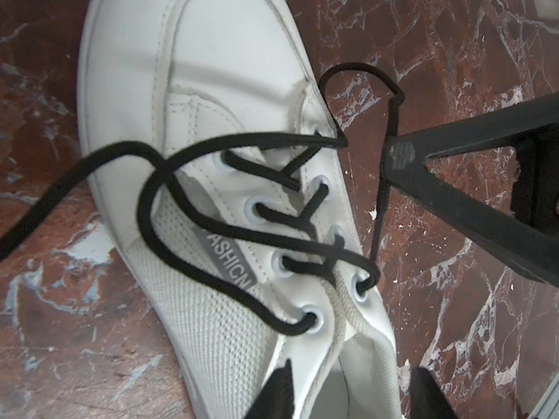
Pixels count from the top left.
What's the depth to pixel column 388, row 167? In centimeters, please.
12.7
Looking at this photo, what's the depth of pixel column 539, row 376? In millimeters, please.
427
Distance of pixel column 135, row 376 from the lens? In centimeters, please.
17.4
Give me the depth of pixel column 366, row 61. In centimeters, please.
22.1
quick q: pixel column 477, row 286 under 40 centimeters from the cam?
yep
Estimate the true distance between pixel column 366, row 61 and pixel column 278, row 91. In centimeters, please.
11.4
